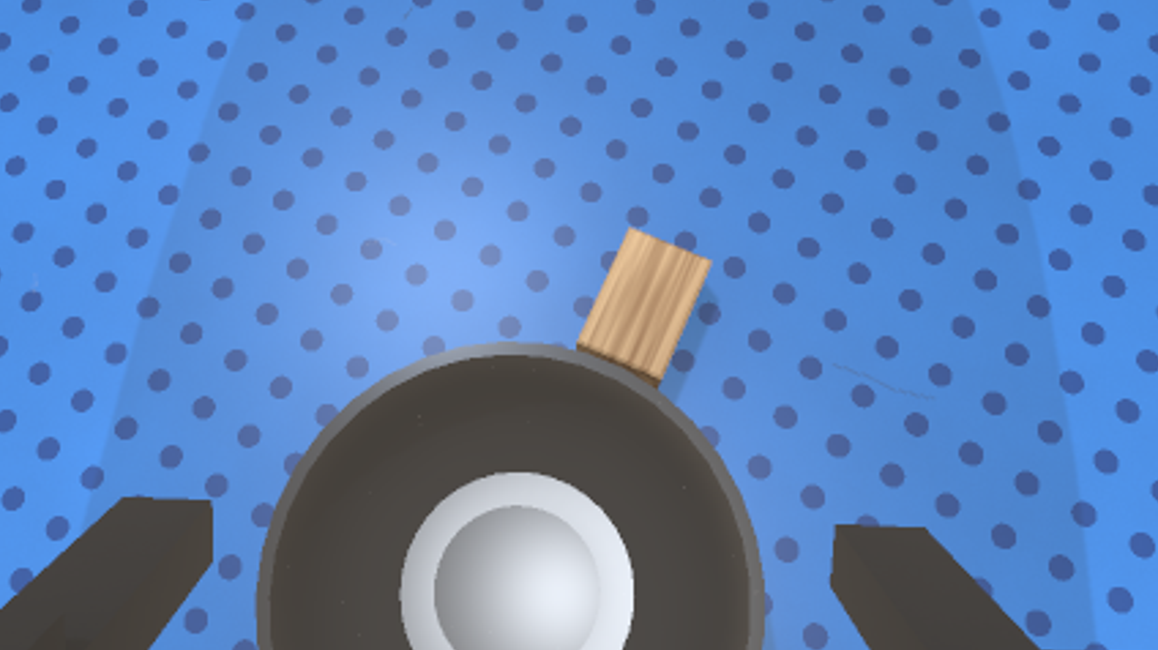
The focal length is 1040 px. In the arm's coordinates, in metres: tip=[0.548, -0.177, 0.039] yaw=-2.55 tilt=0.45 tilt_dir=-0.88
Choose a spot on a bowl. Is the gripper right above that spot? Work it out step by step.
Bowl: pixel (509, 583)
Going straight down, the gripper lands at: (539, 561)
Offset right in the image ≈ -0.007 m
Offset up in the image ≈ -0.005 m
Image right, in the arm's axes = (cos(yaw), sin(yaw)) = (cos(-2.55), sin(-2.55)) = (-0.830, -0.558)
Image up, in the arm's axes = (-sin(yaw), cos(yaw)) = (0.558, -0.830)
Move = offset right · image right + offset up · image up = -0.007 · (-0.830, -0.558) + (-0.005) · (0.558, -0.830) = (0.003, 0.008) m
Target = tip + move = (0.548, -0.177) + (0.003, 0.008) = (0.551, -0.169) m
Length of the move = √(0.003² + 0.008²) = 0.009 m
Lined up (within 0.02 m)? 0.009 < 0.02, so yes
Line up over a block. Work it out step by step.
Block: pixel (643, 307)
Going straight down, the gripper lands at: (539, 561)
Offset right in the image ≈ 0.024 m
Offset up in the image ≈ 0.061 m
Image right, in the arm's axes = (cos(yaw), sin(yaw)) = (cos(-2.55), sin(-2.55)) = (-0.830, -0.558)
Image up, in the arm's axes = (-sin(yaw), cos(yaw)) = (0.558, -0.830)
Move = offset right · image right + offset up · image up = 0.024 · (-0.830, -0.558) + 0.061 · (0.558, -0.830) = (0.014, -0.064) m
Target = tip + move = (0.548, -0.177) + (0.014, -0.064) = (0.562, -0.241) m
Length of the move = √(0.014² + (-0.064)²) = 0.066 m
Lined up before moving (within 0.02 m)? 0.066 ≥ 0.02, so no
